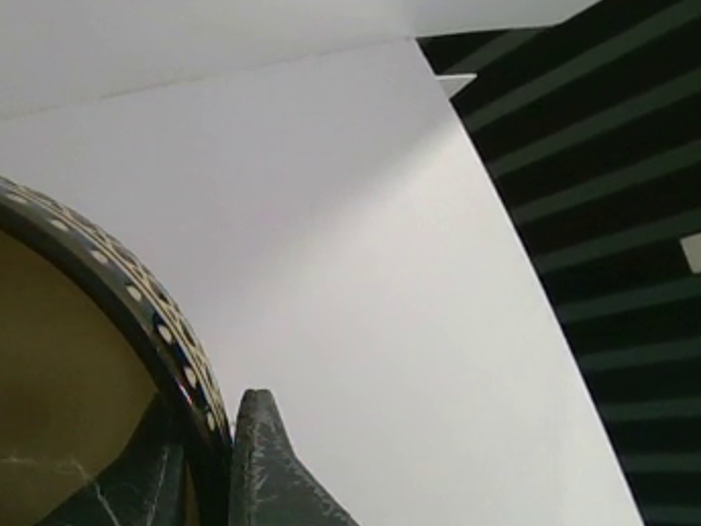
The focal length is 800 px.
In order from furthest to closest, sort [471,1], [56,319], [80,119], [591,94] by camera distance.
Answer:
[591,94] → [471,1] → [80,119] → [56,319]

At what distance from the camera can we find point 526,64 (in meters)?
2.315

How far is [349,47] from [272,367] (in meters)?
0.377

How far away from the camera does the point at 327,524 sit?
3.34 inches

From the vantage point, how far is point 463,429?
836 millimetres

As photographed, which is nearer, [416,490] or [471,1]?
[416,490]

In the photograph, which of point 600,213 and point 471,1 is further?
point 600,213

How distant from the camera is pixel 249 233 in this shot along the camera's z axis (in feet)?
2.468

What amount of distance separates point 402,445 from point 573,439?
250mm

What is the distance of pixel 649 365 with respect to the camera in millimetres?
2249

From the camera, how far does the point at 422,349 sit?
2.739ft

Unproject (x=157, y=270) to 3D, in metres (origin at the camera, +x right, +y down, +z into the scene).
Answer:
(-0.170, 0.006, 0.686)

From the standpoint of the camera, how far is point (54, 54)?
22.54 inches

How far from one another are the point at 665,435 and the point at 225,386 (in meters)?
1.901

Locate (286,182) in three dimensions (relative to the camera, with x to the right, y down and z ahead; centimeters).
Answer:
(-6.6, -8.0, 79.4)

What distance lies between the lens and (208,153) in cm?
75.1

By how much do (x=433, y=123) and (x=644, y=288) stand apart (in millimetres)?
1430

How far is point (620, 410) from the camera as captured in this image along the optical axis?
2362 mm

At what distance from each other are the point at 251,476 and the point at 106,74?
2.027 feet

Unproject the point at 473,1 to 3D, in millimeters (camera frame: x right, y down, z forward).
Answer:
(134, -291, 901)

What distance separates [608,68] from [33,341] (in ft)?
7.095

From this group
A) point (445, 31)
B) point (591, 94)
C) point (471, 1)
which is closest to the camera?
point (471, 1)

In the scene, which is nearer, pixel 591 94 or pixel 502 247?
pixel 502 247
